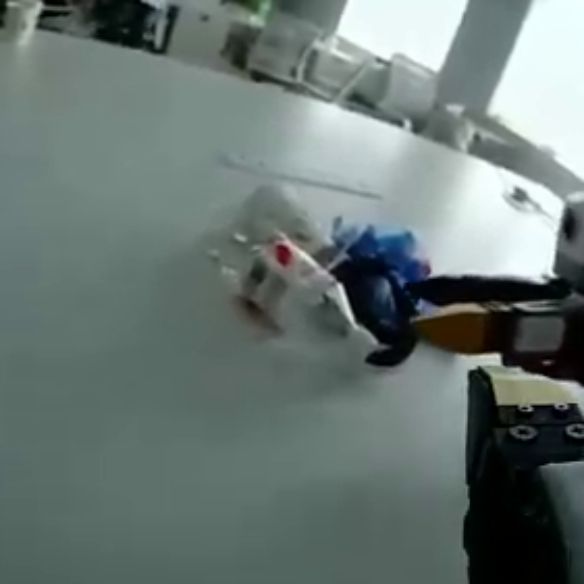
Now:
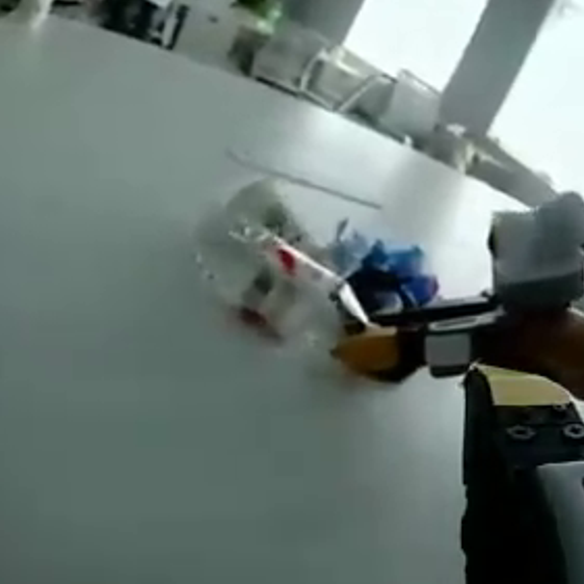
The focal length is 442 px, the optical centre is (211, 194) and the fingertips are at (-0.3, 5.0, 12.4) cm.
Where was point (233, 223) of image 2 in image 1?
[240, 227]
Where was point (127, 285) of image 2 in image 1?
[129, 298]
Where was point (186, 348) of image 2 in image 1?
[190, 356]
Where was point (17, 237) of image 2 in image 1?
[15, 260]
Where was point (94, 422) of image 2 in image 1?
[97, 430]
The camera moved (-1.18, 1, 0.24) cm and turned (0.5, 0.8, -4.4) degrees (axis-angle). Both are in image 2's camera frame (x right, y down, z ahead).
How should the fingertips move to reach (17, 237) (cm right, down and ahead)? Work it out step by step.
Match in image 1: (15, 260)
Lens distortion: too large to triangulate
Estimated depth ~ 30.4 cm
Right of the camera ~ -14.4 cm
Down from the camera ~ 3.3 cm
Offset = (right, down, depth) - fingertips = (-14.4, 3.3, 30.4) - (-0.3, 5.0, 12.4) = (-14.1, -1.7, 18.0) cm
Between the fingers? no
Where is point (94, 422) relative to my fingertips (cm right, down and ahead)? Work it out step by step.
Match in image 1: (97, 430)
Lens distortion: too large to triangulate
Estimated depth ~ 20.7 cm
Right of the camera ~ -6.3 cm
Down from the camera ~ 12.2 cm
Offset = (right, down, depth) - fingertips = (-6.3, 12.2, 20.7) - (-0.3, 5.0, 12.4) = (-6.0, 7.2, 8.3) cm
Between the fingers? no
